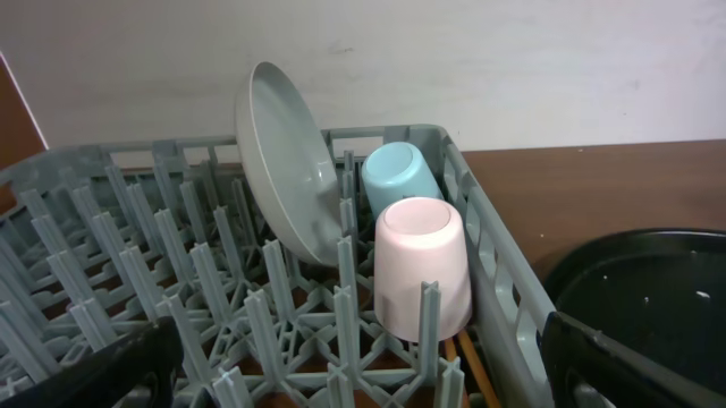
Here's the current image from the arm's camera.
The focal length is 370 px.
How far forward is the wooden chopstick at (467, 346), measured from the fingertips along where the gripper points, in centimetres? Around 12 centimetres forward.
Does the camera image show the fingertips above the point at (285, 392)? Yes.
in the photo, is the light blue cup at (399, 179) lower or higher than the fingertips The light blue cup at (399, 179) is higher in the photo.
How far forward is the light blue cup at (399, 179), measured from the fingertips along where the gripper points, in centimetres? Around 22 centimetres forward.
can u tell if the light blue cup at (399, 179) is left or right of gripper It's right for the light blue cup at (399, 179).
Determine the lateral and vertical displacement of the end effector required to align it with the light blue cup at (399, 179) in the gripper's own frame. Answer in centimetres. Shift 3 centimetres right and 5 centimetres down.
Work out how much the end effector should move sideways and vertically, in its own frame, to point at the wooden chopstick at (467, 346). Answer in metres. Go 0.07 metres right and 0.13 metres down.
